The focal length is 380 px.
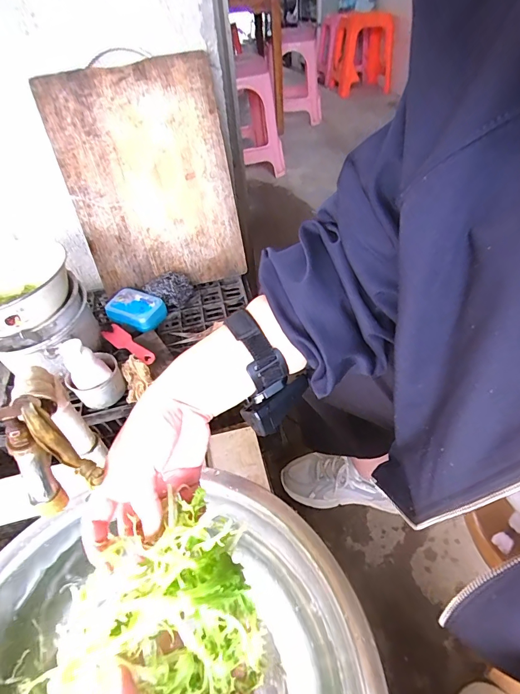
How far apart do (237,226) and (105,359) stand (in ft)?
1.247

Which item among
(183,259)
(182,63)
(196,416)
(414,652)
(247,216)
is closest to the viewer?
(196,416)

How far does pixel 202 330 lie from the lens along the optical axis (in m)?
0.735

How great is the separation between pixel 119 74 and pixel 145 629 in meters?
0.766

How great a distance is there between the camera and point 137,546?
0.279 meters

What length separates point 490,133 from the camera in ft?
0.534

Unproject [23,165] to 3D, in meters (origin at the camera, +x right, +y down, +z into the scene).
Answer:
(-0.450, -0.346, 0.715)

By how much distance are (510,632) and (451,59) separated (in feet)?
0.927

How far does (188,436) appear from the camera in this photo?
1.048 ft

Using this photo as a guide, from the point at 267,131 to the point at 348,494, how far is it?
1823 mm

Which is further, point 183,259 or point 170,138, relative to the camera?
point 183,259

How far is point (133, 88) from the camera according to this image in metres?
0.653

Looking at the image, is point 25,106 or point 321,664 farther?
point 25,106

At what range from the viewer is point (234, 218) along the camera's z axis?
783mm

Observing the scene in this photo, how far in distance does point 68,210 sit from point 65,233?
62mm

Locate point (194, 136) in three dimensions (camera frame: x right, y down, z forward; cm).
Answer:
(-12.3, -39.3, 70.4)

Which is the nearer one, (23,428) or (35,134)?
(23,428)

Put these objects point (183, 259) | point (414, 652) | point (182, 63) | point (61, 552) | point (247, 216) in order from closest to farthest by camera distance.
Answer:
point (61, 552) → point (414, 652) → point (182, 63) → point (183, 259) → point (247, 216)

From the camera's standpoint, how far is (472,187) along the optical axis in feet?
0.597

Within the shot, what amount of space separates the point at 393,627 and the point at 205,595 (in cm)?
52.1

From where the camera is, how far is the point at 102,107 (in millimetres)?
659

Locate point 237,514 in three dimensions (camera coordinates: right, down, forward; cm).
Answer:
(-2.4, 17.9, 40.0)

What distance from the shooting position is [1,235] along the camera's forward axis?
83.8 cm
